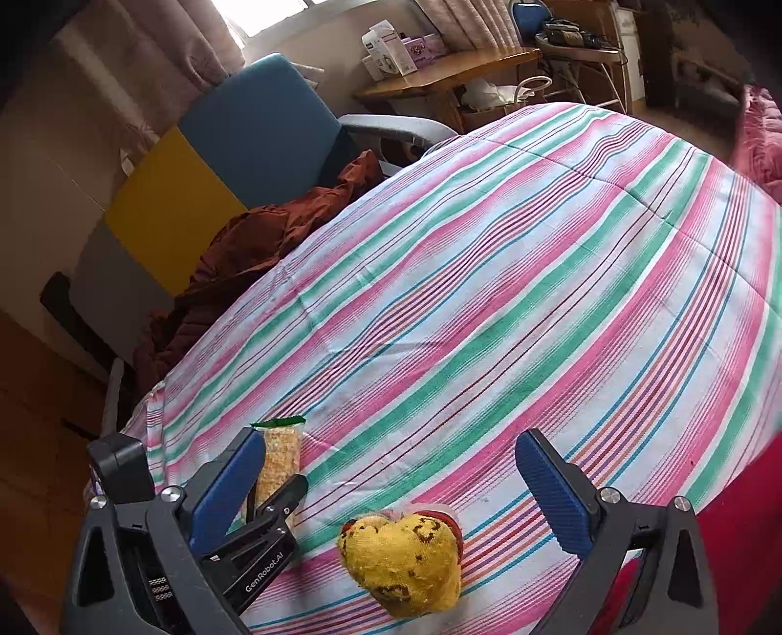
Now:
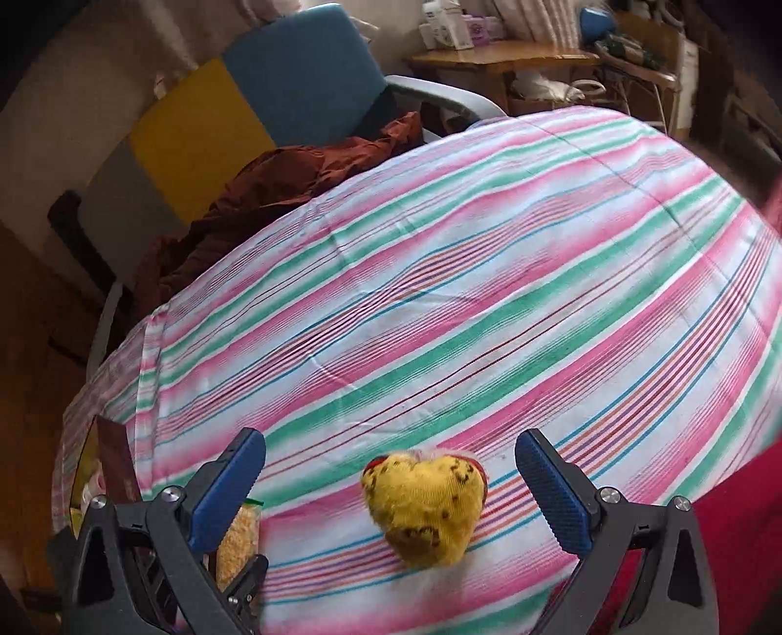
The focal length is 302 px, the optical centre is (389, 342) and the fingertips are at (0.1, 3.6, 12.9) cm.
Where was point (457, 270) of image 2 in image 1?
[419, 315]
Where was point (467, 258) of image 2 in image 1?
[428, 299]
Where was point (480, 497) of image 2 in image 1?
[452, 550]
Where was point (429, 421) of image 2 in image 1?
[409, 474]
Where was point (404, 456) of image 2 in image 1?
[374, 518]
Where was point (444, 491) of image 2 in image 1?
[407, 551]
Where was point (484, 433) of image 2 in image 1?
[462, 479]
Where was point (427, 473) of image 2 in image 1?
[390, 535]
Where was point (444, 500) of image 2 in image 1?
[408, 560]
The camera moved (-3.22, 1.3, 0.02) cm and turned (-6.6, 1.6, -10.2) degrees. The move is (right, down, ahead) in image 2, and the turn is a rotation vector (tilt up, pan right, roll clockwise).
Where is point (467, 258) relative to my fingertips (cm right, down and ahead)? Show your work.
Same point in image 1: (428, 299)
Lens distortion: too large to triangulate
Estimated depth ≈ 24.1 cm
Right of the camera ≈ 6.6 cm
Down from the camera ≈ -7.1 cm
From the fingertips = (right, down, depth) - fingertips = (6.6, -7.1, 24.1) - (0.1, 3.6, 12.9) = (6.5, -10.7, 11.2) cm
Between the fingers? no
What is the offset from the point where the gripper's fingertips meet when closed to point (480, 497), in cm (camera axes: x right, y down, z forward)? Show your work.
Same point in image 1: (452, 550)
Lens distortion: too large to triangulate
Estimated depth ≈ 11.8 cm
Right of the camera ≈ 4.1 cm
Down from the camera ≈ 7.0 cm
From the fingertips = (right, down, depth) - fingertips = (4.1, 7.0, 11.8) - (0.1, 3.6, 12.9) = (4.0, 3.4, -1.1) cm
Between the fingers? no
